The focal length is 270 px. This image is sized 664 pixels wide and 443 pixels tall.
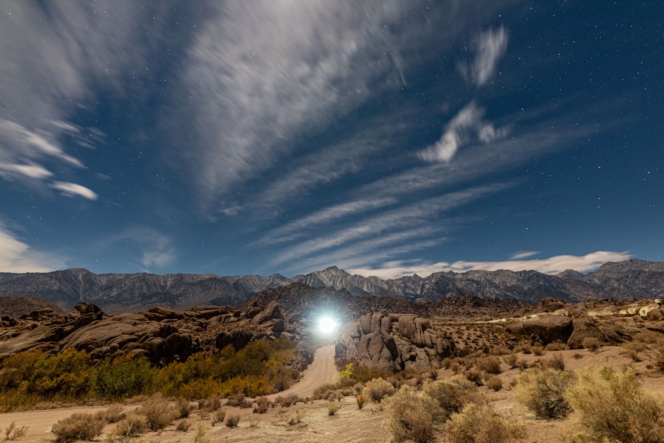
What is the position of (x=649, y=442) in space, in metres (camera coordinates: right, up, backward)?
(5.65, -3.93, -4.74)

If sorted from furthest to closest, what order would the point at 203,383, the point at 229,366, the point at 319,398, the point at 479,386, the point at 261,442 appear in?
the point at 229,366 → the point at 203,383 → the point at 319,398 → the point at 479,386 → the point at 261,442

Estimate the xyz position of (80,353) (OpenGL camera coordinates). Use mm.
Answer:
(-24638, -12954, -26062)

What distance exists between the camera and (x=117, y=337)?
1265 inches

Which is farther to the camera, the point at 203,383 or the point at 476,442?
the point at 203,383

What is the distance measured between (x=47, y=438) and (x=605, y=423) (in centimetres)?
1732

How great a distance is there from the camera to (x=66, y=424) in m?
10.3

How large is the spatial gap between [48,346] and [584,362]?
4999cm

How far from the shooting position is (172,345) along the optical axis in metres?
35.6

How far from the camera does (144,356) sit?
2936 cm

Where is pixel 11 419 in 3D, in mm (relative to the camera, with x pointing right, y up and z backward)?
(-16664, -10292, -13828)

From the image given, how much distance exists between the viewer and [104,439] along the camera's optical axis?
10.3 meters

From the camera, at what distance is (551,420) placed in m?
7.70

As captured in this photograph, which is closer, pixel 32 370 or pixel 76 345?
pixel 32 370

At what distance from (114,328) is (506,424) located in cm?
4338

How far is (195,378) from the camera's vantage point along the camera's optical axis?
29844 millimetres

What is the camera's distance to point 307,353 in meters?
47.4

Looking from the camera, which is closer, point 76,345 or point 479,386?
point 479,386

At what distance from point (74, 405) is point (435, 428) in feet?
80.1

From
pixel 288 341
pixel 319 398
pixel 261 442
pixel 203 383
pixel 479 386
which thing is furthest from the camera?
pixel 288 341

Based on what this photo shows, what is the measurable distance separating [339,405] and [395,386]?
5191mm

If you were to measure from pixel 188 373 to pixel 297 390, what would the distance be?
40.4 ft

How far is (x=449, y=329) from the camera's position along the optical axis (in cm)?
4334
